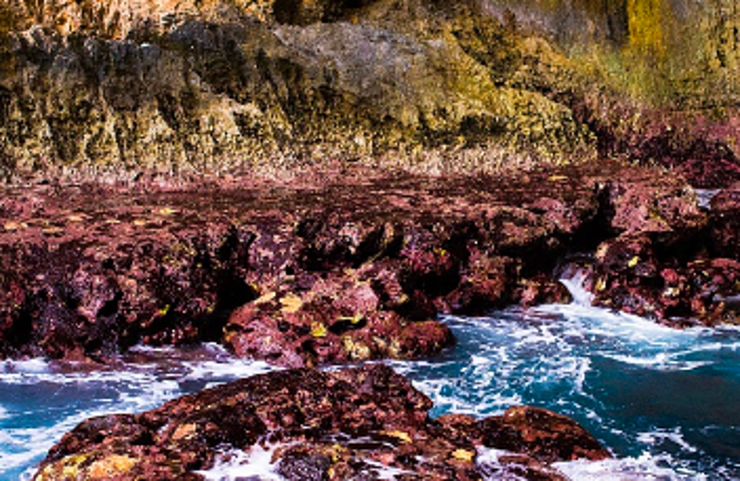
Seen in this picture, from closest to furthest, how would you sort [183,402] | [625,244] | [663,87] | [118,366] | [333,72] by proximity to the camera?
[183,402] → [118,366] → [625,244] → [333,72] → [663,87]

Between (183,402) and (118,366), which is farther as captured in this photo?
(118,366)

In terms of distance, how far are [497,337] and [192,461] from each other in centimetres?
487

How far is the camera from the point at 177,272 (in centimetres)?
1164

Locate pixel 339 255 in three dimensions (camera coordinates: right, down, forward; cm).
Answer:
(-31, 16, 1247)

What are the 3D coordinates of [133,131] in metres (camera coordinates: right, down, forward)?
(-2.80, -1.29, 14.57)

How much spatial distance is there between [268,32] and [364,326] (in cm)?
667

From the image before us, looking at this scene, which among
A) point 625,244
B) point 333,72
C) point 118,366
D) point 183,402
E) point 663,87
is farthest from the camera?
point 663,87

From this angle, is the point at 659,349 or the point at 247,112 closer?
the point at 659,349

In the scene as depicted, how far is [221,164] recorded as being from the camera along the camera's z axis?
14668 mm

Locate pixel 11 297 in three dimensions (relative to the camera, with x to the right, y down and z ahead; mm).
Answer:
(-3228, 518, 11030)

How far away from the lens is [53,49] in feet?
49.7

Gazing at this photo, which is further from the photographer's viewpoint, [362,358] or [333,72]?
[333,72]

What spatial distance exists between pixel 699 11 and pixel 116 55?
1044 cm

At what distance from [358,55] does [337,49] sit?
1.02 feet

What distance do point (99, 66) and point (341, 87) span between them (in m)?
3.21

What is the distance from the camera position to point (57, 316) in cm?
1108

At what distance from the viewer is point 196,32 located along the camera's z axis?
16373mm

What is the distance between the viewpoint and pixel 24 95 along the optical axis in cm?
1445

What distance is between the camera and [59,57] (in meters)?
14.9

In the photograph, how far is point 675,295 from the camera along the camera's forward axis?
1288 cm

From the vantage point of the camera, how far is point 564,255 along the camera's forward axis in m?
14.0

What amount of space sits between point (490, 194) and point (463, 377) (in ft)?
14.4
